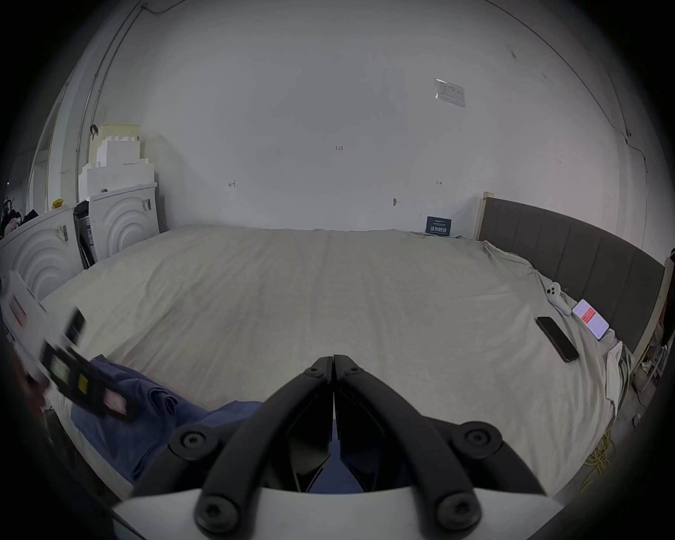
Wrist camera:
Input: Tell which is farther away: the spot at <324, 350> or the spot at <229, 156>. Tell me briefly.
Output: The spot at <229, 156> is more distant.
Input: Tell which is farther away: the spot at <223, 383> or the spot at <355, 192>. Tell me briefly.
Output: The spot at <355, 192> is more distant.
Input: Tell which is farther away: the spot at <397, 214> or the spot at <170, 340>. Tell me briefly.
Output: The spot at <397, 214> is more distant.
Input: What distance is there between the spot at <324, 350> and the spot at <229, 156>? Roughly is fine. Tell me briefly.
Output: That's roughly 1.22 m.
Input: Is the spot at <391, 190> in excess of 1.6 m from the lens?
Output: No.
